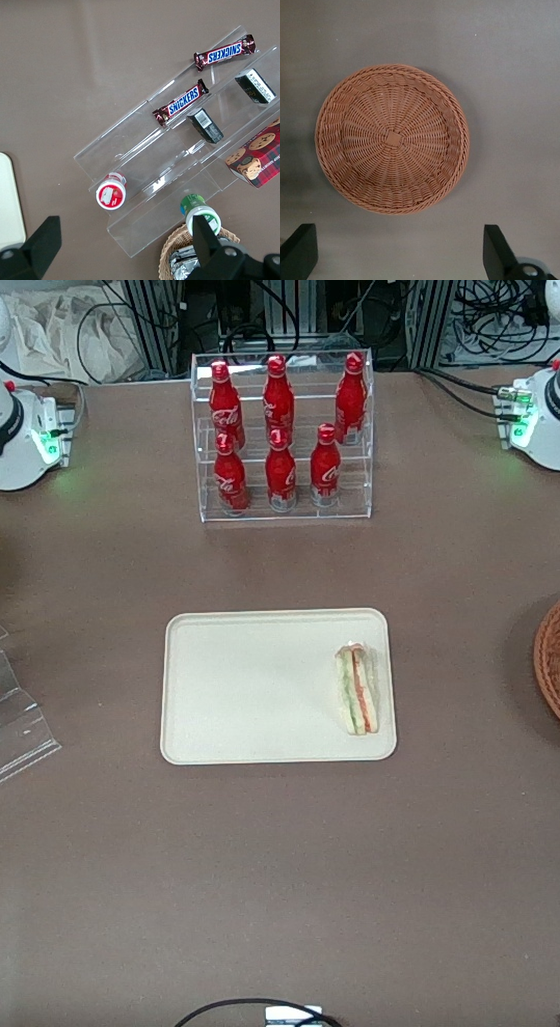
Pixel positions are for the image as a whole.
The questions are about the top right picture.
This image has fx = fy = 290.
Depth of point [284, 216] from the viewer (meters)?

0.648 m

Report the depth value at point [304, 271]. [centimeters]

13.4 cm

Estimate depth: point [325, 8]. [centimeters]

53.7 cm

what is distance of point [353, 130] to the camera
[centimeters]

58.0 cm

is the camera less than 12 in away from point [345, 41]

No

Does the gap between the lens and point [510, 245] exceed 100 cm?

No

